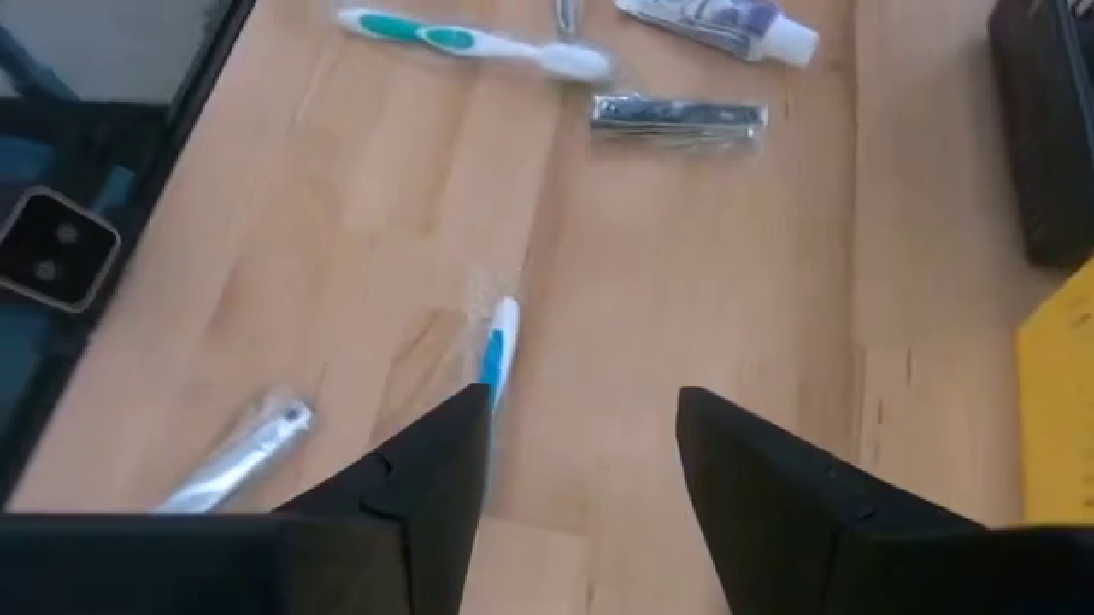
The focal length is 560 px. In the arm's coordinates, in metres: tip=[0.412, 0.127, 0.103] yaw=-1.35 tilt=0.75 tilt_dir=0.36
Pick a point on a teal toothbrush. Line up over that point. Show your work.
Teal toothbrush: pixel (462, 40)
Spot straight below the gripper: (607, 468)
Error right in the image: about -0.065 m
Error up in the image: about 0.209 m
Image right, in the arm's axes = (cos(yaw), sin(yaw)) = (cos(-1.35), sin(-1.35)) = (0.219, -0.976)
Image up, in the arm's axes = (-sin(yaw), cos(yaw)) = (0.976, 0.219)
Move = error right * image right + error up * image up = -0.065 * (0.219, -0.976) + 0.209 * (0.976, 0.219) = (0.190, 0.109) m
Target = tip + move = (0.412, 0.127) + (0.190, 0.109) = (0.602, 0.236) m
Distance to move = sqrt(0.190^2 + 0.109^2) = 0.219 m
Lined up already (within 0.02 m)? 0.219 >= 0.02, so no
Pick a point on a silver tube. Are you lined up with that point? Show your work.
Silver tube: pixel (240, 453)
Spot straight below the gripper: (607, 468)
Error right in the image: about -0.146 m
Error up in the image: about 0.006 m
Image right, in the arm's axes = (cos(yaw), sin(yaw)) = (cos(-1.35), sin(-1.35)) = (0.219, -0.976)
Image up, in the arm's axes = (-sin(yaw), cos(yaw)) = (0.976, 0.219)
Move = error right * image right + error up * image up = -0.146 * (0.219, -0.976) + 0.006 * (0.976, 0.219) = (-0.026, 0.144) m
Target = tip + move = (0.412, 0.127) + (-0.026, 0.144) = (0.386, 0.271) m
Distance to move = sqrt((-0.026)^2 + 0.144^2) = 0.146 m
Lined up (within 0.02 m)? 0.146 >= 0.02, so no
